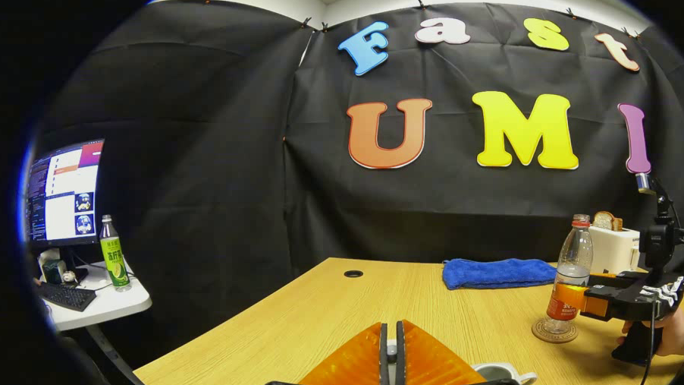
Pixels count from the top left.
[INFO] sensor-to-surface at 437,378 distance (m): 0.07
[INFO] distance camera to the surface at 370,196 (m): 0.78
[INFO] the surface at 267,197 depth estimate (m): 0.88
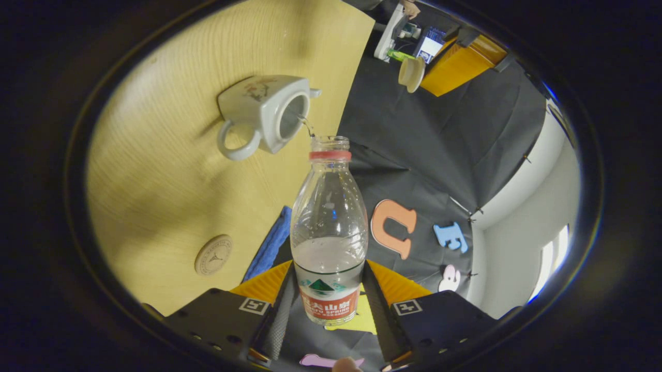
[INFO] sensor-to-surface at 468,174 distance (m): 0.96
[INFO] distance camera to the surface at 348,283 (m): 0.11
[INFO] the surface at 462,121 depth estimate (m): 0.83
